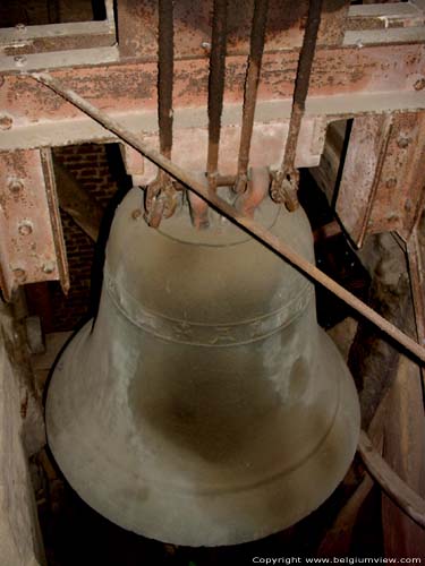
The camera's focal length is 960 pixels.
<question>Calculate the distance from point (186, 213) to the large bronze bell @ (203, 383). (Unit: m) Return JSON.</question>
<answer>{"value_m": 0.5}</answer>
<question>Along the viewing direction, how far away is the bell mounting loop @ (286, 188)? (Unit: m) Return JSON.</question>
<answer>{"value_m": 2.7}</answer>
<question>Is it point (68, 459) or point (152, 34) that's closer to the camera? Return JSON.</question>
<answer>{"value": "point (152, 34)"}</answer>
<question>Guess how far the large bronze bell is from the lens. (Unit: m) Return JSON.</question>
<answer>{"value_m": 2.8}</answer>
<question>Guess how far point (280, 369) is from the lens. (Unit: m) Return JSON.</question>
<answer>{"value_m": 2.9}</answer>
